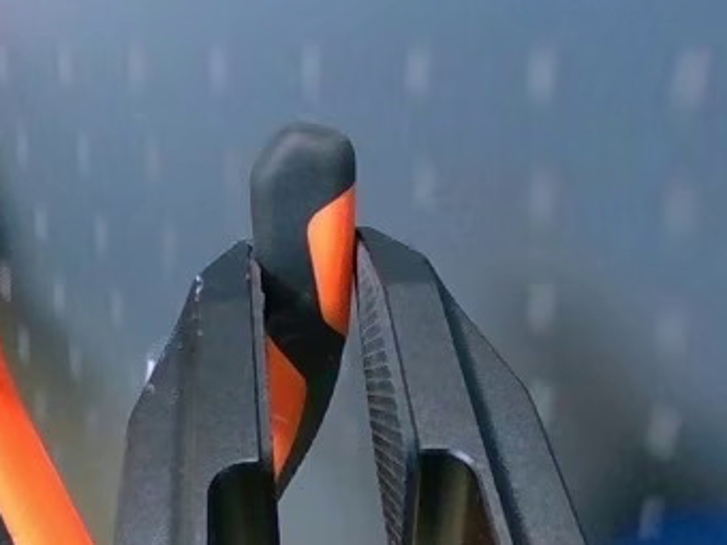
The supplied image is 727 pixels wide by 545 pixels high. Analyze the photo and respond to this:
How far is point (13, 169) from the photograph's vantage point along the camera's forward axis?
0.875 feet

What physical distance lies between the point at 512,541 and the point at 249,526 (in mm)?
27

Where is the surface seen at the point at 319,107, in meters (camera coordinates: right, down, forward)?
(-0.011, -0.041, 0.207)

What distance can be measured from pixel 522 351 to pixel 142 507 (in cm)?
14.5

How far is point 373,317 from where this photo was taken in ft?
0.37

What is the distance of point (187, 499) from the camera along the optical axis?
3.28 inches

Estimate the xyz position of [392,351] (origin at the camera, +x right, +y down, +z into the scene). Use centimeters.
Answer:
(0.3, 0.9, 10.4)

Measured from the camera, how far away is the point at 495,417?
9.4 centimetres

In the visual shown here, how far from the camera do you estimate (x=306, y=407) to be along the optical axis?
13.2 cm

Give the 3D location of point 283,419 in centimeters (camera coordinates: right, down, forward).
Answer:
(-1.3, 2.3, 13.2)

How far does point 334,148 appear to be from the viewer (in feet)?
0.39

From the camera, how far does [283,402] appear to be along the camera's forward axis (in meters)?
0.13

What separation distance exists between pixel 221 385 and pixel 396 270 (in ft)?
0.11

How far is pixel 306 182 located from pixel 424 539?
5.0 cm

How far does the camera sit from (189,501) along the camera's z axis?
83 millimetres

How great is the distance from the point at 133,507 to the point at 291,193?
52 mm

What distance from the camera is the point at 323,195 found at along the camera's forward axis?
120mm

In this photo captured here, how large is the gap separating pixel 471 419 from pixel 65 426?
259mm
